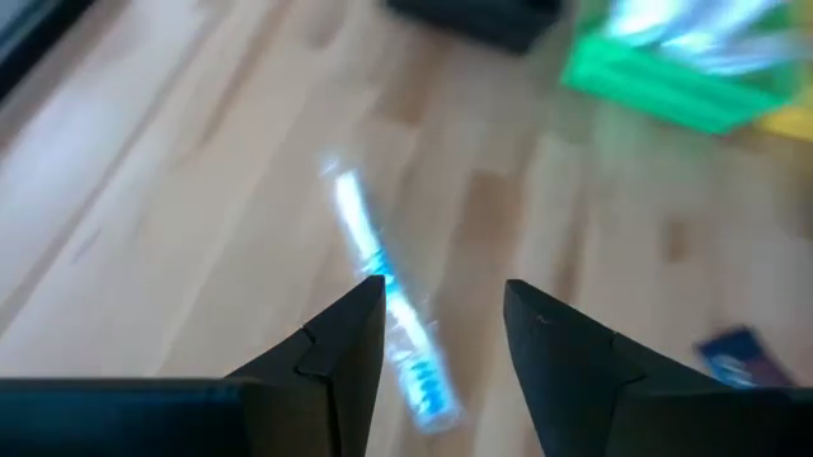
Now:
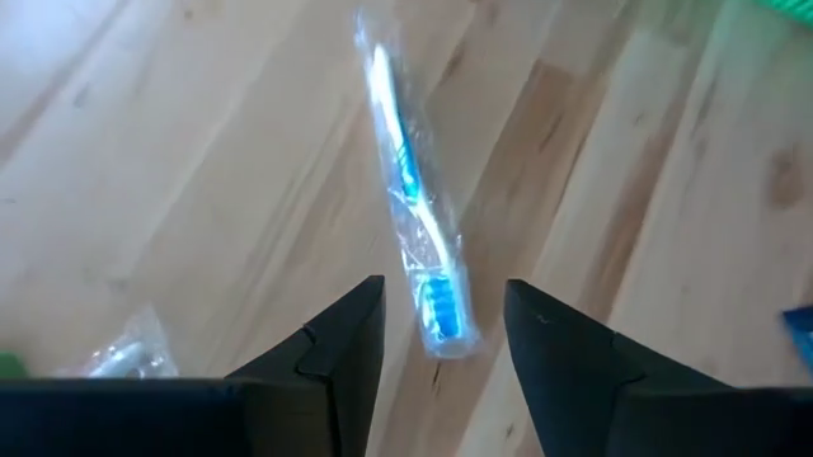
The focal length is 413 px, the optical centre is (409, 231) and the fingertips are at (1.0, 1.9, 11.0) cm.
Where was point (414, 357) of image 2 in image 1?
[407, 436]
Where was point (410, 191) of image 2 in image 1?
[389, 286]
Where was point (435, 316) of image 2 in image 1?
[420, 397]
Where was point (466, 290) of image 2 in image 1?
[446, 367]
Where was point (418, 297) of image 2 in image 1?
[403, 382]
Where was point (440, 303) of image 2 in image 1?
[423, 383]
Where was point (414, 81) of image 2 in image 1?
[377, 198]
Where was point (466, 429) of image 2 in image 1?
out of view
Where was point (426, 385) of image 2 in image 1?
out of view
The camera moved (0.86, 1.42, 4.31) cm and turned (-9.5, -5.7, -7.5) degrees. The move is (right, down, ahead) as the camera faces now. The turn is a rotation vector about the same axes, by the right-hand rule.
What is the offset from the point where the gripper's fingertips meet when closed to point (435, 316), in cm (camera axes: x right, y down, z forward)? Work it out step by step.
In image 1: (420, 397)
Lens distortion: small
Without the rotation = (420, 397) rotated by (9.5, 5.7, 7.5) degrees = (443, 325)
Parallax in y = 325 - 316 = 9 px, too small to triangulate
Estimated depth ≈ 18.9 cm
Right of the camera = (x - centre x) · depth / focal length = (435 - 409) · 18.9 / 413 = 1.2 cm
Down from the camera = (y - centre y) · depth / focal length = (316 - 231) · 18.9 / 413 = 3.9 cm
From the fingertips = (right, down, depth) - fingertips = (1.2, 3.9, 18.9) - (1.0, 1.9, 11.0) = (0.2, 2.0, 7.9) cm
Would the fingertips close on that exact spot? no
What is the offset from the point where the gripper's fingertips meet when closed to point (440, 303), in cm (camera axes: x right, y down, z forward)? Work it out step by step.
In image 1: (423, 383)
Lens distortion: small, but the shift is too small to rely on once the turn is undone
Estimated depth ≈ 19.0 cm
Right of the camera = (x - centre x) · depth / focal length = (440 - 409) · 19.0 / 413 = 1.4 cm
Down from the camera = (y - centre y) · depth / focal length = (303 - 231) · 19.0 / 413 = 3.3 cm
From the fingertips = (right, down, depth) - fingertips = (1.4, 3.3, 19.0) - (1.0, 1.9, 11.0) = (0.4, 1.4, 8.0) cm
Would the fingertips close on that exact spot? no
